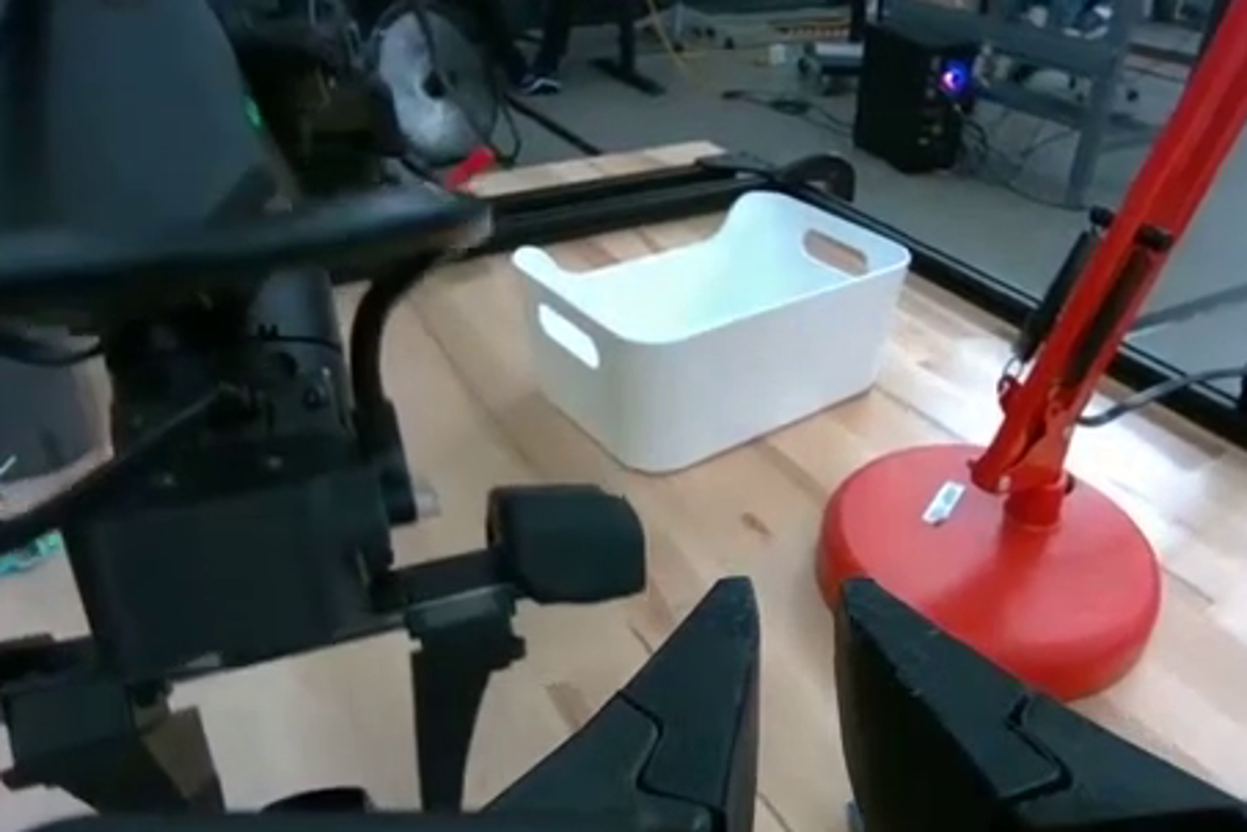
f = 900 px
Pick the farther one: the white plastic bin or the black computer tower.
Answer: The black computer tower.
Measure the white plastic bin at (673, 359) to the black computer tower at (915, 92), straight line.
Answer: About 342.1 centimeters.
